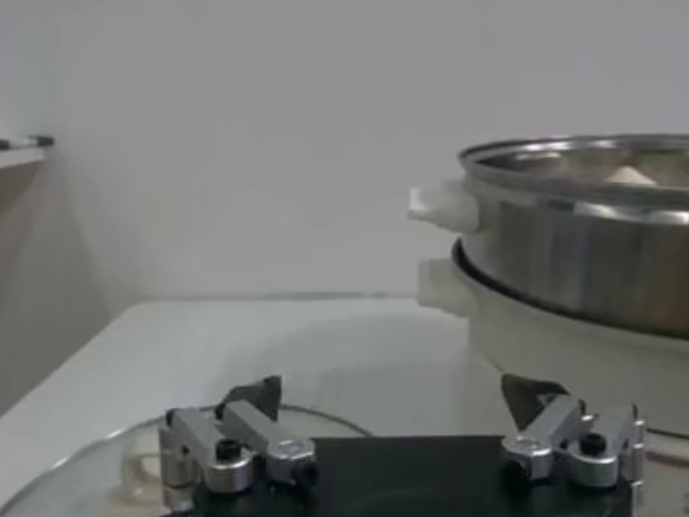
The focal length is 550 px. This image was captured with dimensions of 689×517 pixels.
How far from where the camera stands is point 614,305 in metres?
0.271

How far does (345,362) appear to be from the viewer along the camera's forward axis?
564 mm

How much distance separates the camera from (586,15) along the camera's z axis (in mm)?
617

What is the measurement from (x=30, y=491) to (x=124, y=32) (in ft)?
1.691

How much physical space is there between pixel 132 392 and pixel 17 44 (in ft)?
1.524

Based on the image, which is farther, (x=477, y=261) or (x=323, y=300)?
(x=323, y=300)

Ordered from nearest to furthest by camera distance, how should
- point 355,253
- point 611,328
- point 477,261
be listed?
point 611,328, point 477,261, point 355,253

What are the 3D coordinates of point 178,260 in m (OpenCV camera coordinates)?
(-0.222, 0.002, 0.744)

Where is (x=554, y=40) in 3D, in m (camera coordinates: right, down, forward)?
(0.245, -0.253, 0.627)

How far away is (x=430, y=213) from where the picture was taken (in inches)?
13.96

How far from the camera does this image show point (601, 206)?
26.3cm

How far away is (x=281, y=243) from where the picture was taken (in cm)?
72.7

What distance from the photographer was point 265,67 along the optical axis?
666mm

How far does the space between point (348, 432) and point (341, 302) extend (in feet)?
0.962

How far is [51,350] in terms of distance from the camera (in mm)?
796

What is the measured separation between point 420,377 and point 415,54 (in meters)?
0.375

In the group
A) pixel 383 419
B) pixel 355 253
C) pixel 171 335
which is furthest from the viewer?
pixel 355 253

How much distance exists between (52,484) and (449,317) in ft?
1.423

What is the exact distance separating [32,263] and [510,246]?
0.684 meters

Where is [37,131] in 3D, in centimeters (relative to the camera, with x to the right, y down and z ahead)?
(-39.1, -16.2, 71.0)

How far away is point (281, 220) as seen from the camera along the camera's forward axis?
0.718 m

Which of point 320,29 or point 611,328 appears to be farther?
point 320,29
